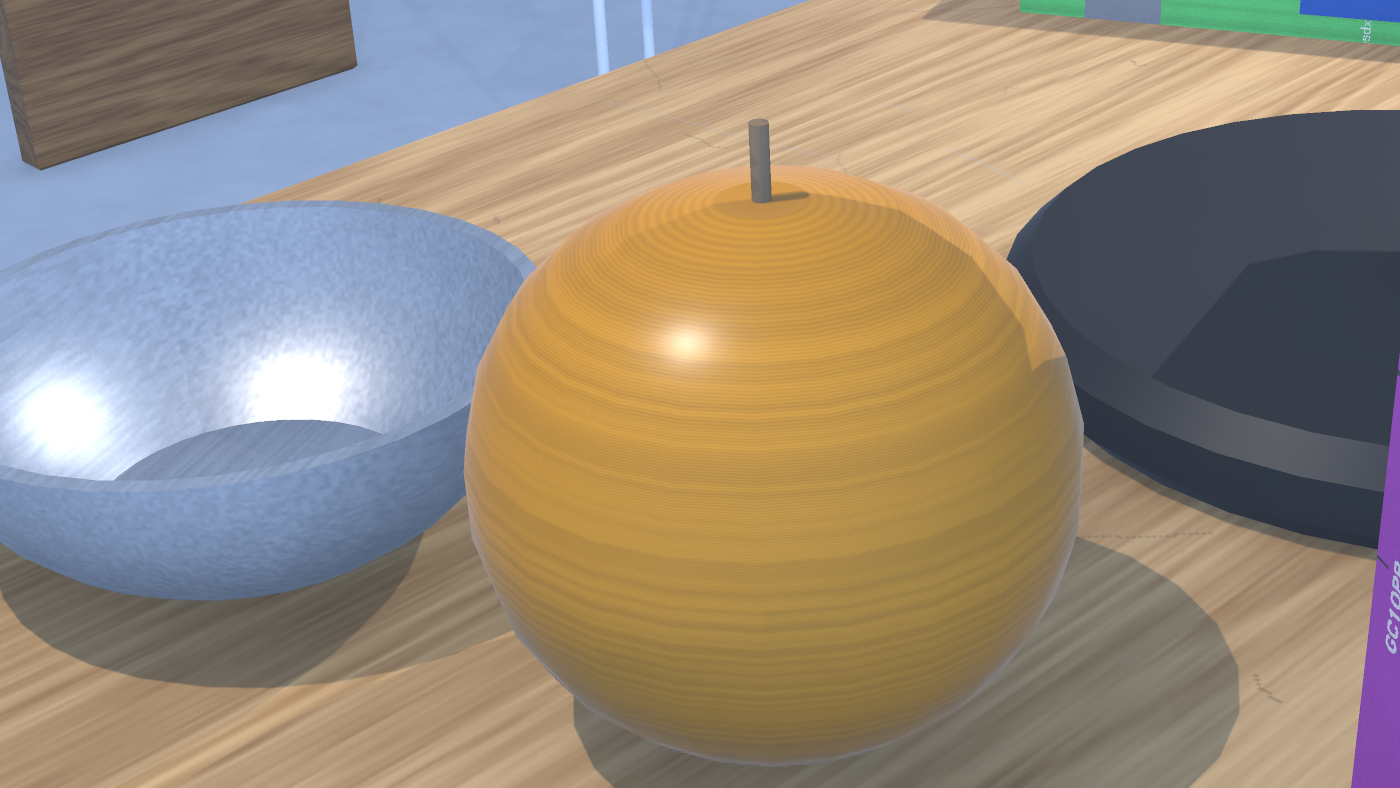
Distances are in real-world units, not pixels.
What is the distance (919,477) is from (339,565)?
0.104 meters

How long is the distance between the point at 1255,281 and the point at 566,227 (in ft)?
0.488

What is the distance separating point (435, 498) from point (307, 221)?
0.084 m

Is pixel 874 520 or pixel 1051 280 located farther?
pixel 1051 280

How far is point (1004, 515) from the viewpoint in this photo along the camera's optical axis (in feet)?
0.834

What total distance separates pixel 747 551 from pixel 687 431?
0.050 ft

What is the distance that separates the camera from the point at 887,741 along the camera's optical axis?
27.0cm

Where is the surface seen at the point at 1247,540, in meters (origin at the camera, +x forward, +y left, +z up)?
(0.330, -0.084, -0.023)

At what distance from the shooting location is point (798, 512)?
0.244 metres

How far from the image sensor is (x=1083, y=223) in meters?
0.395

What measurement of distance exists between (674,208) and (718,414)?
0.035 meters

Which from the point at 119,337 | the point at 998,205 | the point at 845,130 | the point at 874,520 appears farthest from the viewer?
the point at 845,130

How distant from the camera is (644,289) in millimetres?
256

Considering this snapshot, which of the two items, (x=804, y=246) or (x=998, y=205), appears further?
(x=998, y=205)

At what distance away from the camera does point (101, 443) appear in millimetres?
361

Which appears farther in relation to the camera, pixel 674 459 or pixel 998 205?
pixel 998 205

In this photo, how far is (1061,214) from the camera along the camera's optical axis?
1.308 feet

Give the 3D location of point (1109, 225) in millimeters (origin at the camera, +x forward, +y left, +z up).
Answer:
(393, -75, 31)

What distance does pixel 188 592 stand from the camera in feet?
1.021

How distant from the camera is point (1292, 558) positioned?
32.5cm

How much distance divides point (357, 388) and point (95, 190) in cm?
185.3

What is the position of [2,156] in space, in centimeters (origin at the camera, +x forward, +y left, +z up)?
(223.2, 72.4, 24.7)

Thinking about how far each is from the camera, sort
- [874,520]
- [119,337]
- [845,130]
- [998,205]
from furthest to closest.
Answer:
1. [845,130]
2. [998,205]
3. [119,337]
4. [874,520]
